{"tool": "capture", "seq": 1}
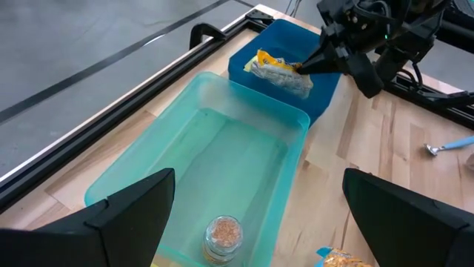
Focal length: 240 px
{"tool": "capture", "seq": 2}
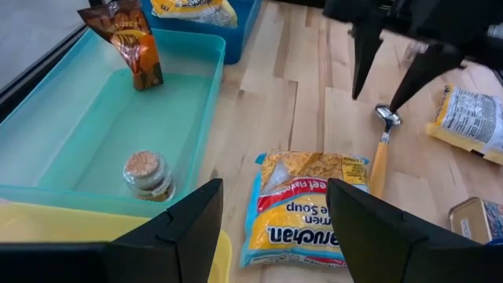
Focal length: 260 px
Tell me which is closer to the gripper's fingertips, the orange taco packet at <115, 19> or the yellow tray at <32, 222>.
yellow tray

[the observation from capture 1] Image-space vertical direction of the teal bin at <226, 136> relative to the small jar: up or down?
up

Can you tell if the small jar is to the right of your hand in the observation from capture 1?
no

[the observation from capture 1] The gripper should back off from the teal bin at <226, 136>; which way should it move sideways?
right

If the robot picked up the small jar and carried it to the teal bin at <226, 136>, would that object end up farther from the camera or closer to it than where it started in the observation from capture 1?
farther

